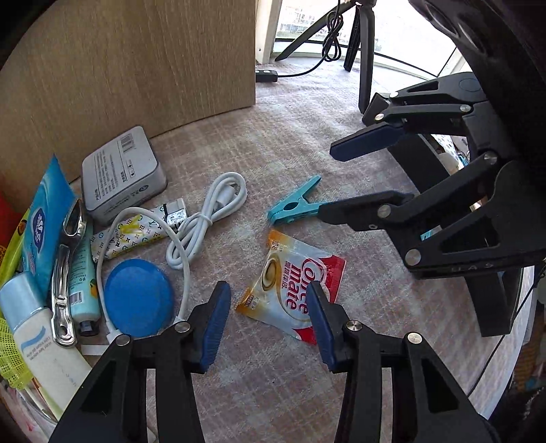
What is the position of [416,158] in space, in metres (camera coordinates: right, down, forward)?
(0.154, -0.076, 0.171)

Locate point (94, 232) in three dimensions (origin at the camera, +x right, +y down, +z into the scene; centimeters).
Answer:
(-13.4, 0.1, 11.9)

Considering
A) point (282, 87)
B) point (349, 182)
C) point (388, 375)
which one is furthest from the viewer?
point (282, 87)

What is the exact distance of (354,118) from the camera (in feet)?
0.700

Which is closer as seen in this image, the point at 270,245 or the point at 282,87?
the point at 270,245

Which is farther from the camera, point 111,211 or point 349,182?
point 349,182

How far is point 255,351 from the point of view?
11.3cm

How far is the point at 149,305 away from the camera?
10.2cm

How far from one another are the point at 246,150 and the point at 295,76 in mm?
150

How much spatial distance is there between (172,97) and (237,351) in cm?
20.5

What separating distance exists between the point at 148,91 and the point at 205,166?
89mm

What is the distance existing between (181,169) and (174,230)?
5.7cm

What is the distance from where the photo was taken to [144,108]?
0.135 m

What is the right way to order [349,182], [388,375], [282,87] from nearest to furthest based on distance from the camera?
[388,375], [349,182], [282,87]

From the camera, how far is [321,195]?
0.530 feet

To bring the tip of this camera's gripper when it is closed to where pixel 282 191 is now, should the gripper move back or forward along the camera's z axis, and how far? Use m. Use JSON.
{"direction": "forward", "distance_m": 0.027}

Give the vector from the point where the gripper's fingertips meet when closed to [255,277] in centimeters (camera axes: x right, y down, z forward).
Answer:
(-0.9, -0.5, 0.0)

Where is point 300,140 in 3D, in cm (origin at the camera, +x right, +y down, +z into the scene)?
(2.9, -8.5, 18.1)

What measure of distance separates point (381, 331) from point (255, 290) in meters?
0.100

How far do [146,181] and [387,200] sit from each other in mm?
147

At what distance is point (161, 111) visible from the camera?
14.7 centimetres

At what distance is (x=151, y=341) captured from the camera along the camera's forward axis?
0.210 feet

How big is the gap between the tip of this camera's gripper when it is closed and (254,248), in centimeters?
2.6

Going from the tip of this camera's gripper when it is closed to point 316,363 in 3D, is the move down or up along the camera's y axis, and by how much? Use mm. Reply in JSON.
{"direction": "down", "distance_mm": 51}

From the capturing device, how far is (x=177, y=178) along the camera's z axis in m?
0.150

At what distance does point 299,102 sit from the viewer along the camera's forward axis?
20.9 centimetres

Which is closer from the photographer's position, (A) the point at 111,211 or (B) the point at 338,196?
(A) the point at 111,211
